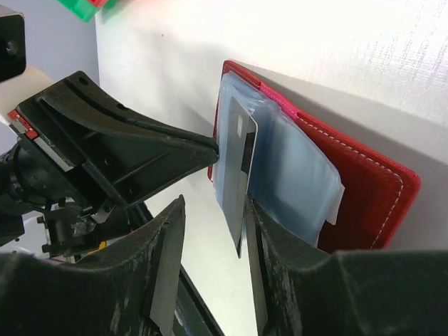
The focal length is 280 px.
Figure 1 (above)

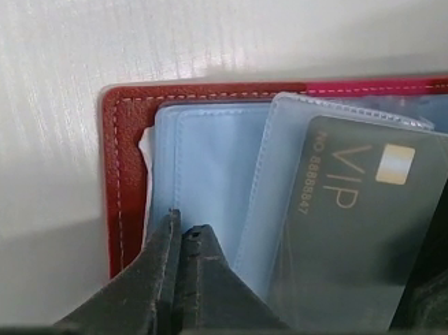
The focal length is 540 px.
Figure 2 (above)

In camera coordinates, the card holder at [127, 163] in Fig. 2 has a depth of 15 centimeters.
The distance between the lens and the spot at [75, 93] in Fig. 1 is 19 centimeters.
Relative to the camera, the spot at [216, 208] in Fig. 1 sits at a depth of 26 centimeters.
